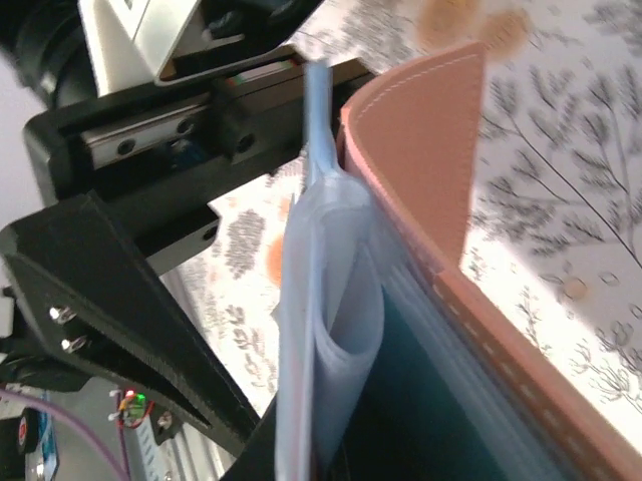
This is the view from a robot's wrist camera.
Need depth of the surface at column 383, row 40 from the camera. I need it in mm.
293 mm
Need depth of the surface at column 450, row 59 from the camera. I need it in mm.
114 mm
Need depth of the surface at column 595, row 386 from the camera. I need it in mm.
175 mm
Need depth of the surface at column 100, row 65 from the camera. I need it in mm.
116 mm
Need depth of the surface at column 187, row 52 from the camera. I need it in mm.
118 mm
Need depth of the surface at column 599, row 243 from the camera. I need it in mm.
182 mm
